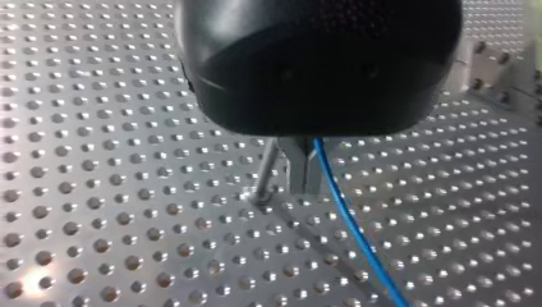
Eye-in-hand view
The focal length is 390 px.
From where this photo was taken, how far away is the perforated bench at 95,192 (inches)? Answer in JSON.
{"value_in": 9.2}
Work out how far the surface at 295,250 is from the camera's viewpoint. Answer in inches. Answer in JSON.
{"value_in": 9.5}
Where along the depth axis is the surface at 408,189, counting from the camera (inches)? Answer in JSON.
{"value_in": 11.6}
